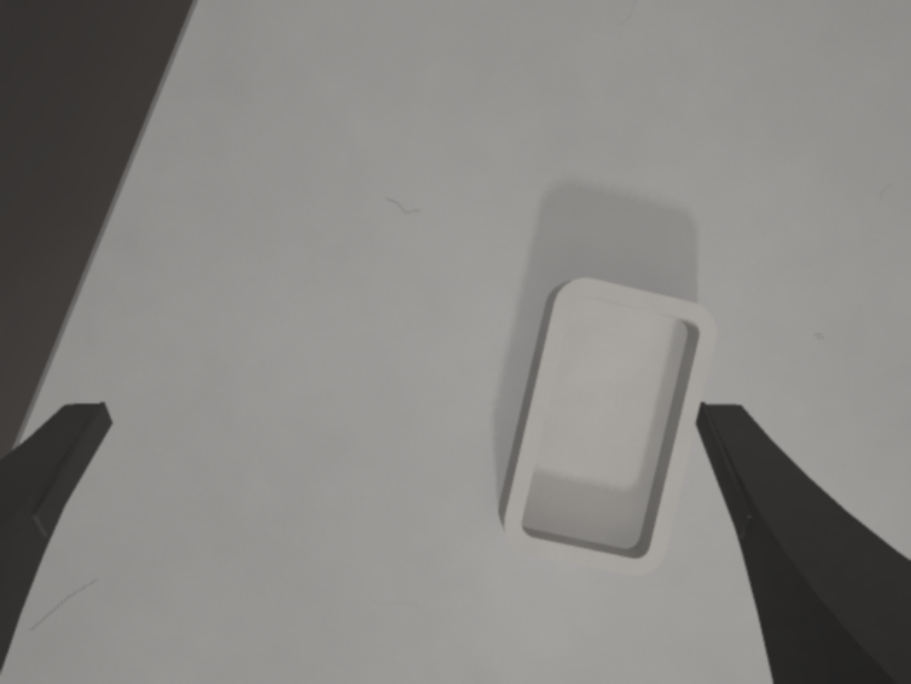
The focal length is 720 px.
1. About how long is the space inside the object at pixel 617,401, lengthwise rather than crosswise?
0.061m
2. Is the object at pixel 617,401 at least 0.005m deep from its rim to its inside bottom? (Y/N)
Y
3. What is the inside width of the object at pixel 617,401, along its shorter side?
0.033m
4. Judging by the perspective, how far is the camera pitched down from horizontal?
86 degrees
